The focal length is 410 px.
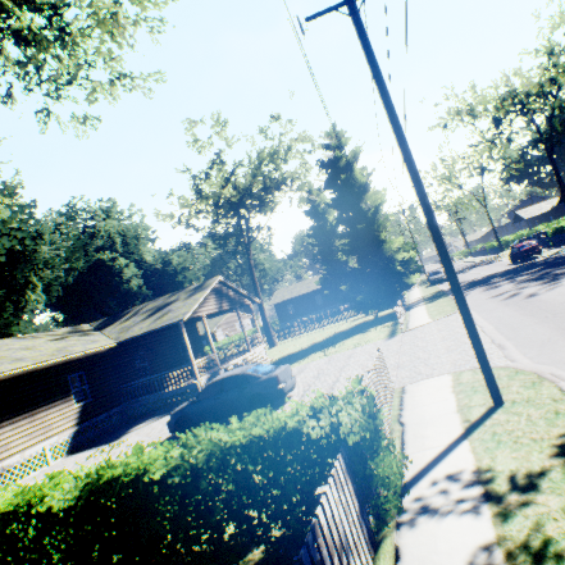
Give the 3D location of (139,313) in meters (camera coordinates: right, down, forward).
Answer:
(-9.12, 1.88, 28.26)

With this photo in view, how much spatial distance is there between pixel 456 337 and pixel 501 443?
920cm

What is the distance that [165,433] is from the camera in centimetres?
1773

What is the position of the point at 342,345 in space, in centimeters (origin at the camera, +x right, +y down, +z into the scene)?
(373, 370, 2462)

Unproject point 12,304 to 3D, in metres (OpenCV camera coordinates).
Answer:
(-21.14, 1.54, 35.70)

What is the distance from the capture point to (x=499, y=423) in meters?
6.90

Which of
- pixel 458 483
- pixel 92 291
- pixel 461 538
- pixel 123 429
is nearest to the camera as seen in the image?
pixel 461 538

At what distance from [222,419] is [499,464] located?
12164 mm

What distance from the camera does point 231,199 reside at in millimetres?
36235

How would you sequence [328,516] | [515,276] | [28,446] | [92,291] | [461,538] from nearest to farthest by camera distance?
[328,516] < [461,538] < [28,446] < [515,276] < [92,291]

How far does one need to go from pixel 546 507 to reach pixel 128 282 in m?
56.1

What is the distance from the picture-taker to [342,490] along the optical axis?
4870 mm

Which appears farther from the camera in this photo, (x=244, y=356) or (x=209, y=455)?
(x=244, y=356)

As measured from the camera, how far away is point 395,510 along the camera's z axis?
5.67 metres

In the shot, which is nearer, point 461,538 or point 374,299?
point 461,538

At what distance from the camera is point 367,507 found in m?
5.25

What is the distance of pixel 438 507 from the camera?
211 inches

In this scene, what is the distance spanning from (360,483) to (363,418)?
78 centimetres

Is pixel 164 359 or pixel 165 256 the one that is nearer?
pixel 164 359

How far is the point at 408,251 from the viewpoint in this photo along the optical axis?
31942 mm

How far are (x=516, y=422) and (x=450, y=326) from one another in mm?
11563

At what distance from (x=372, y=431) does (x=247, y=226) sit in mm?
38942

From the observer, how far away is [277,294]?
237 feet
